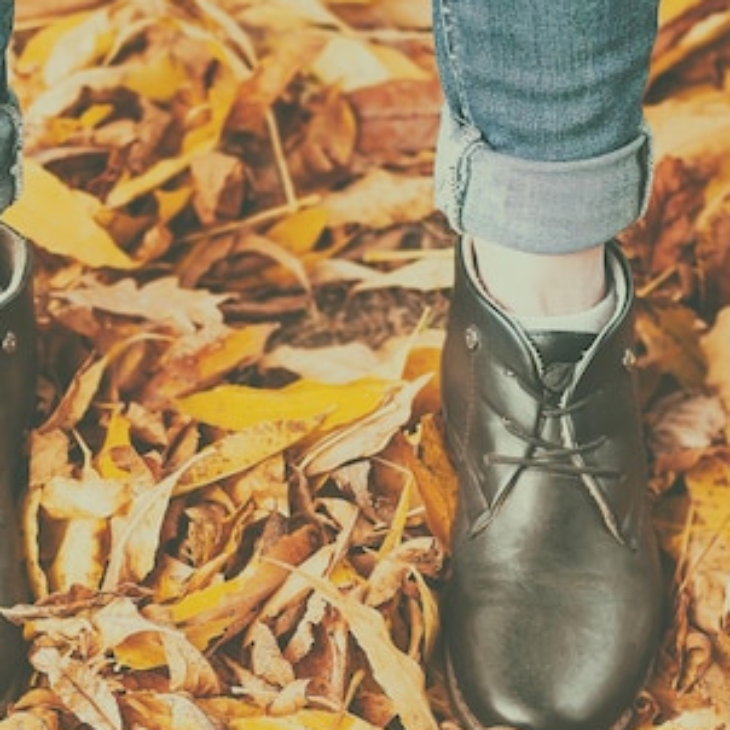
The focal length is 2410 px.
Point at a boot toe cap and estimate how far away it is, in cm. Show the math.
Pixel: (552, 665)
Opposite edges: (448, 663), (653, 665)
Apparent size = sqrt((653 - 448)^2 + (665 - 663)^2) = 205 px
Physical size ≈ 9.8 cm
Distance from the camera = focal length * physical size / apparent size = 2410 * 9.8 / 205 = 115.2 cm
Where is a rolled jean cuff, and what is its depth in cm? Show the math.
Pixel: (537, 192)
Opposite edges: (436, 182), (646, 201)
Apparent size = sqrt((646 - 436)^2 + (201 - 182)^2) = 211 px
Physical size ≈ 9.5 cm
Distance from the camera = focal length * physical size / apparent size = 2410 * 9.5 / 211 = 108.5 cm
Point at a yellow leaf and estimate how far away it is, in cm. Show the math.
Pixel: (286, 402)
Opposite edges: (180, 409), (385, 395)
Apparent size = sqrt((385 - 180)^2 + (409 - 395)^2) = 205 px
Physical size ≈ 10.8 cm
Distance from the camera = focal length * physical size / apparent size = 2410 * 10.8 / 205 = 127.0 cm
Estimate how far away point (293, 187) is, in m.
1.42
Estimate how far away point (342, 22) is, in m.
1.49
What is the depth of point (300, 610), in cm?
119.0
